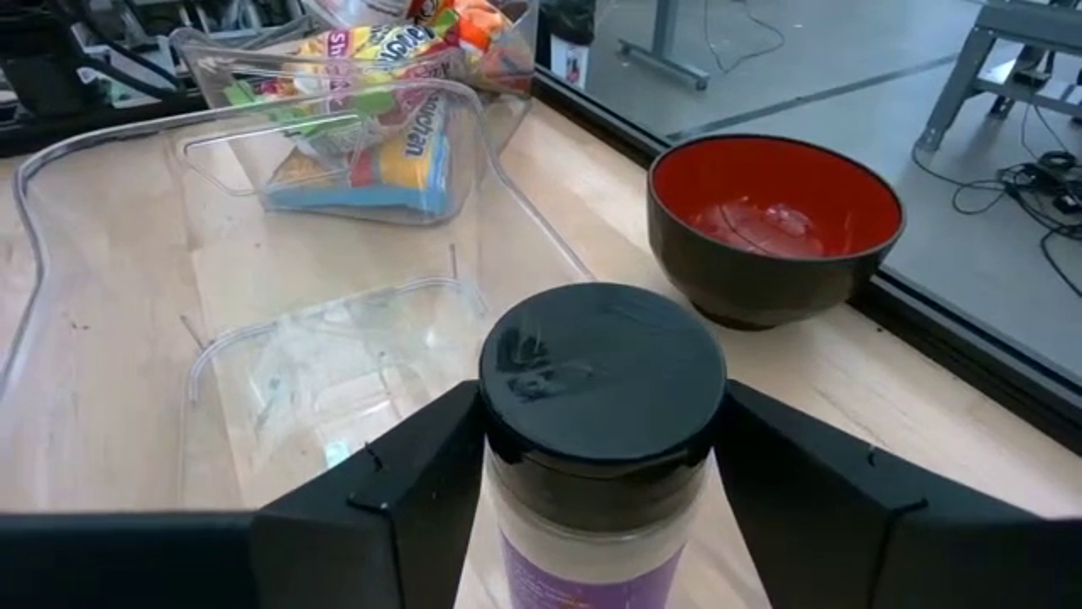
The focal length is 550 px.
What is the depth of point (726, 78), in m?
2.785
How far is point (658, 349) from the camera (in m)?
0.100
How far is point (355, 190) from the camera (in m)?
0.350
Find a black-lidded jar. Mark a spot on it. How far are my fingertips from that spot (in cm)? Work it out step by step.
Where the fingertips would meet: pixel (597, 399), depth ≈ 10.9 cm
Black-lidded jar: pixel (602, 364), depth ≈ 9.8 cm
Forward = object depth - fingertip depth = 9.8 - 10.9 = -1.1 cm
Right of the fingertips ≈ 0.0 cm
Down from the fingertips ≈ -0.8 cm
Straight-line distance = √(forward² + right² + down²) = √((-1.1)² + 0.0² + (-0.8)²) = 1.4 cm
